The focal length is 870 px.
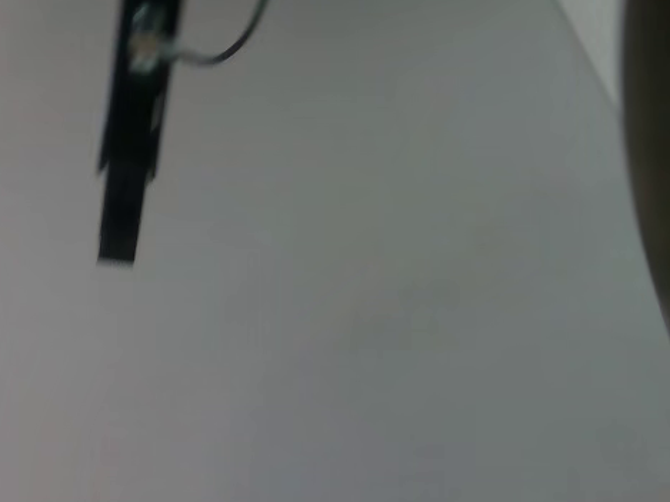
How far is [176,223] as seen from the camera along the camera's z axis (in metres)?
0.54

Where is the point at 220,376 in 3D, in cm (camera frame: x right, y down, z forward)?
(-6.8, 7.5, 51.8)

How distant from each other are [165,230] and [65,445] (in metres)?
0.14

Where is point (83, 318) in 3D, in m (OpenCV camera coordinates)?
(-0.153, 0.041, 0.524)

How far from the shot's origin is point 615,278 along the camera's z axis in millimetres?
556

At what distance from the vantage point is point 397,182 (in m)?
0.56

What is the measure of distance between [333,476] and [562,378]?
147 millimetres

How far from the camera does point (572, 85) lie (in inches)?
23.77

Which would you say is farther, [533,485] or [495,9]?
[495,9]

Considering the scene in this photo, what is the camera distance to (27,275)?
0.53 metres

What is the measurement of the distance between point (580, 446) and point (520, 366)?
0.06 m

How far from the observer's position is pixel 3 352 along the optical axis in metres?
0.51

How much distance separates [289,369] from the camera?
0.53 meters

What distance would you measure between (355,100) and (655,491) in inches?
11.58

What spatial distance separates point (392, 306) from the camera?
537 mm

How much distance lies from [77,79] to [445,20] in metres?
0.26

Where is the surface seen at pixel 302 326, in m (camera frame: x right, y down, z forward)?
(-0.020, 0.046, 0.530)

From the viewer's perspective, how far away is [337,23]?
0.60 metres

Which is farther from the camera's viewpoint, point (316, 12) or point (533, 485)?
point (316, 12)

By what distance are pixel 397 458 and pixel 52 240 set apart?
9.93 inches
